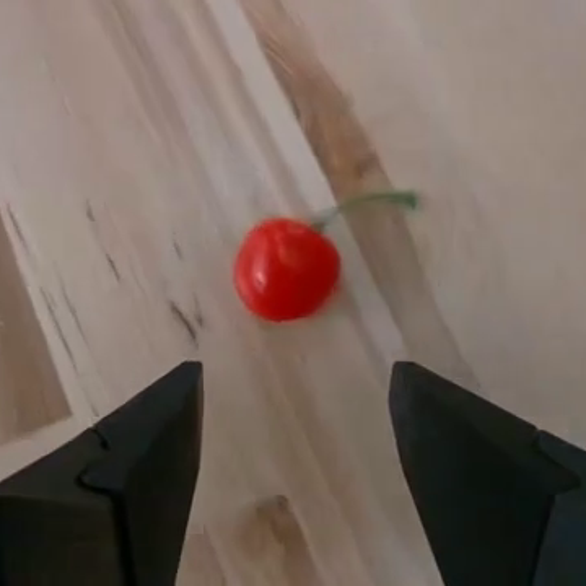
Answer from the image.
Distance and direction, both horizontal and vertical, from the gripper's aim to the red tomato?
Left by 4 mm / up by 20 mm
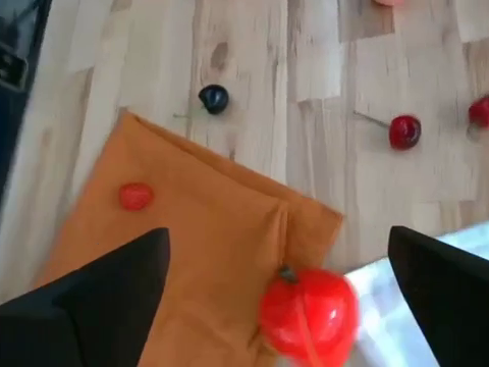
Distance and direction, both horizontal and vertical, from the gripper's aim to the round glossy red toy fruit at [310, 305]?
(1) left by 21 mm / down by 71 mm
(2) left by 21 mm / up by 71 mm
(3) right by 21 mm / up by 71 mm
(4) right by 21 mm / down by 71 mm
(4) right by 21 mm / down by 71 mm
